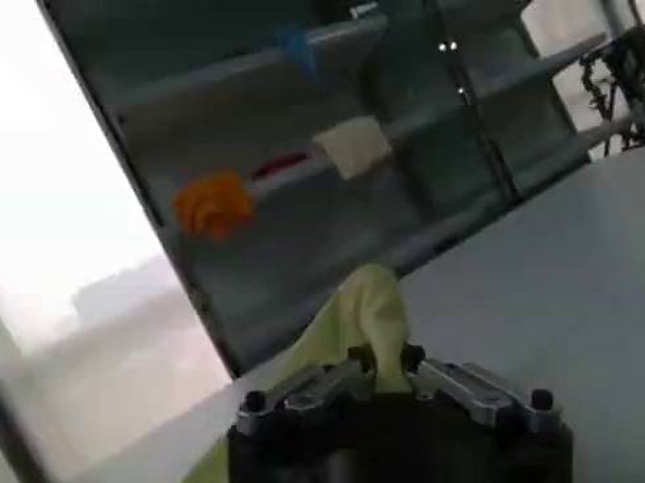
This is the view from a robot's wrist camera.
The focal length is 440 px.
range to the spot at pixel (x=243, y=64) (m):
1.236
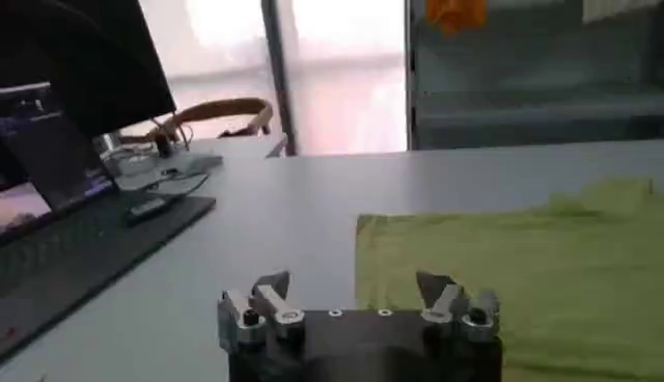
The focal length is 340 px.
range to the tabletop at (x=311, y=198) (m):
0.589
